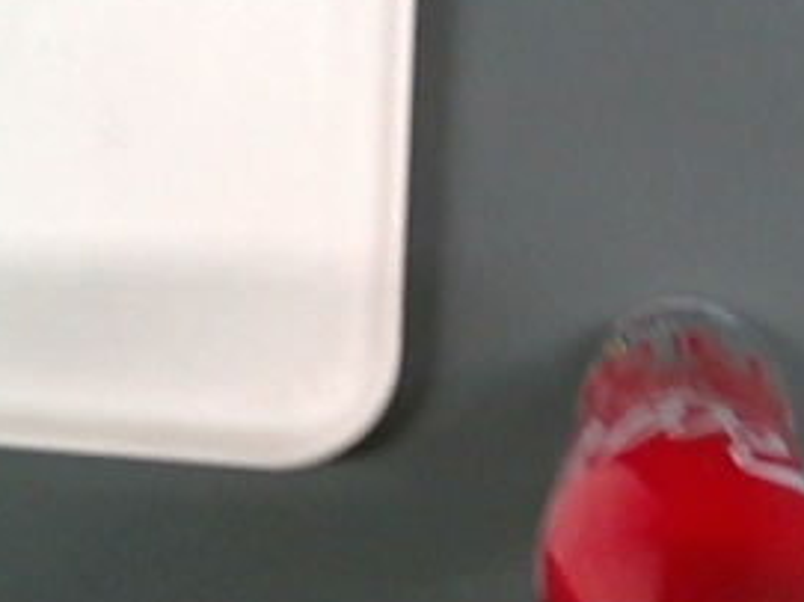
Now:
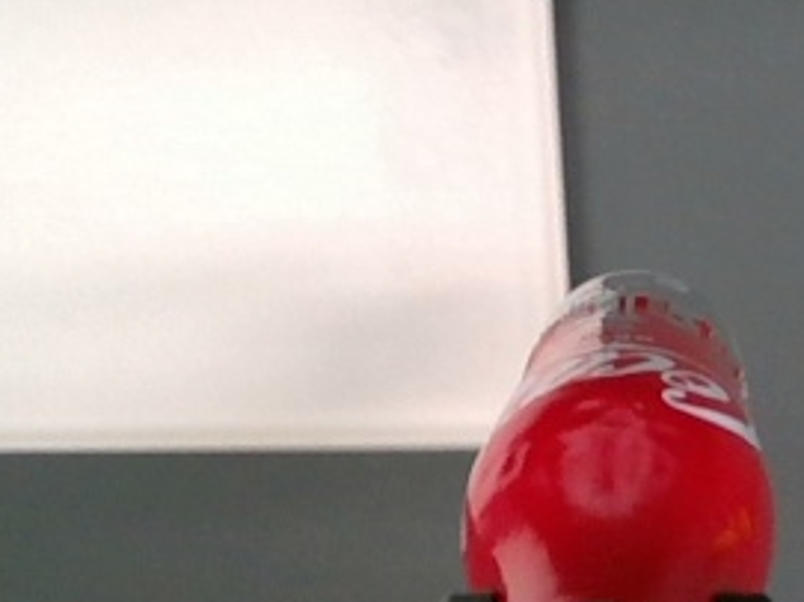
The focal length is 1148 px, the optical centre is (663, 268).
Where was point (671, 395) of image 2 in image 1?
moved
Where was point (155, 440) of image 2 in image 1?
out of view
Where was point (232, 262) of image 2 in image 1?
out of view
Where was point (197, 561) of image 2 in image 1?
out of view
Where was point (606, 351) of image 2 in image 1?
moved
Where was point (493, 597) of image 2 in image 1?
on the gripper
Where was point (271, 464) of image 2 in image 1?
out of view
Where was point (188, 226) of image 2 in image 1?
out of view
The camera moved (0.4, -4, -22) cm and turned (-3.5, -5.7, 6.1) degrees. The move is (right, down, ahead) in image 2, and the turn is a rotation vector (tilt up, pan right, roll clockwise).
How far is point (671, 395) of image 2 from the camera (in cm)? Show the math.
Same point in image 1: it moved, so can't triangulate
Estimated depth ≈ 18.9 cm
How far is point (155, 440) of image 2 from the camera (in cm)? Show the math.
Same point in image 1: out of view, so can't triangulate
Estimated depth ≈ 53.8 cm
